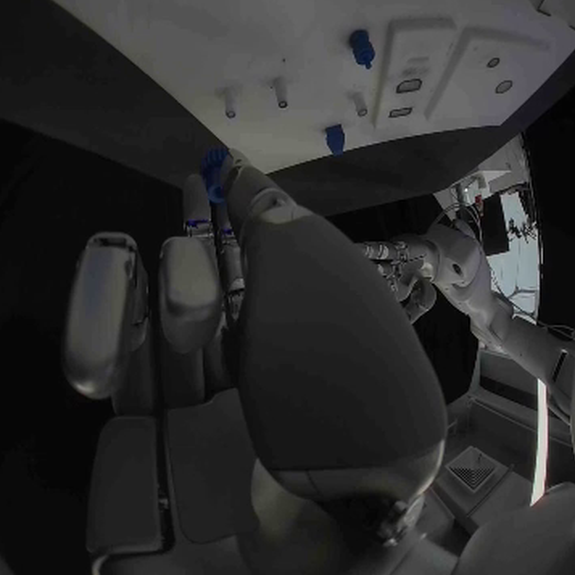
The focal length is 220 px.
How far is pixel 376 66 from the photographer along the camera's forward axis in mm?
129

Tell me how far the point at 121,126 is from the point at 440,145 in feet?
1.41

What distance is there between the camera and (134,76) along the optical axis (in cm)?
9.5

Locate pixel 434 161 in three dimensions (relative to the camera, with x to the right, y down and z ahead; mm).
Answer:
(289, -185, 337)

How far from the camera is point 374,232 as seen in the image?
1073mm

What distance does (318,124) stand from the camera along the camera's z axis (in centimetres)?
20.6

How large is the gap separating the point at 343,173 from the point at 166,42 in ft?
1.08

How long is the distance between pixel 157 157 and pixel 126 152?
0.120ft

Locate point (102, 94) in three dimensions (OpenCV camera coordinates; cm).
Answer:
(-13.8, -11.1, 9.6)

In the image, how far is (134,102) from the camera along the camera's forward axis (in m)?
0.12

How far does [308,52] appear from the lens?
0.12m

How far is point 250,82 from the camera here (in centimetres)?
13.4

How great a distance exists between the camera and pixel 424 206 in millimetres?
1189

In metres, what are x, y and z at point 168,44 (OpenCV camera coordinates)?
(-0.072, -0.117, 0.083)

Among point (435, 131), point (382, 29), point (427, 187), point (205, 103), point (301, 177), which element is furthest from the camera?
point (427, 187)

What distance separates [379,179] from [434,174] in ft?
0.50

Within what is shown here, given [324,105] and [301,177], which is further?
[301,177]

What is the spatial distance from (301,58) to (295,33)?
0.02 metres

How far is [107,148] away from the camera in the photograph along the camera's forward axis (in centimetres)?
15.4

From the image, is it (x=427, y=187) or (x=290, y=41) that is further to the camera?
(x=427, y=187)

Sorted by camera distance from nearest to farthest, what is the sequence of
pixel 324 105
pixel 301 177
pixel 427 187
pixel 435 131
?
1. pixel 324 105
2. pixel 435 131
3. pixel 301 177
4. pixel 427 187

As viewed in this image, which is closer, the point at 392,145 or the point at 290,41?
the point at 290,41

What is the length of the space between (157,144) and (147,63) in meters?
0.10
